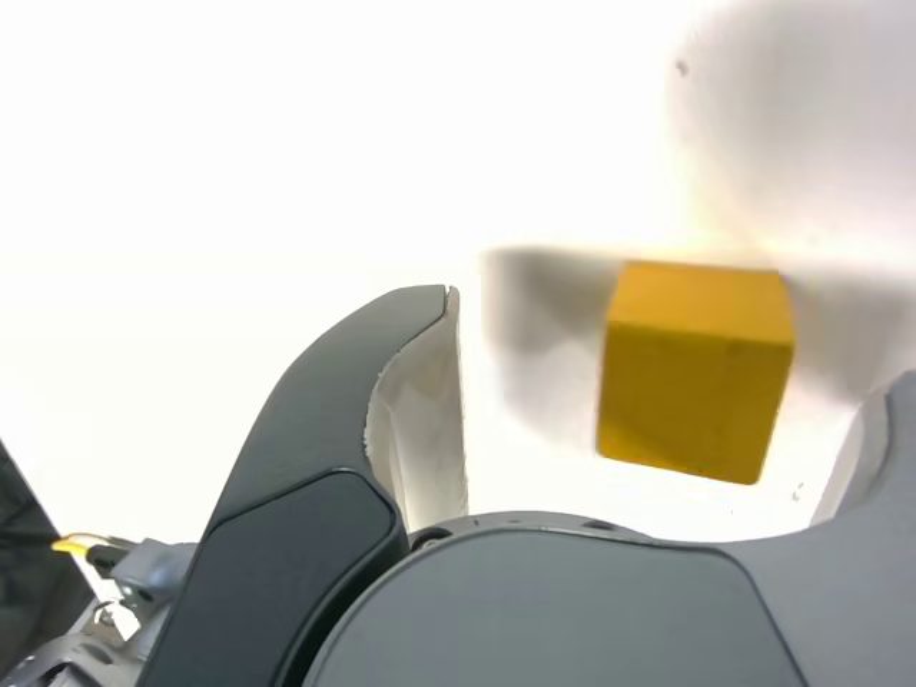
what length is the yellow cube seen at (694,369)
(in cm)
5 cm

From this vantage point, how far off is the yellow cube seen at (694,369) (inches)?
5 in

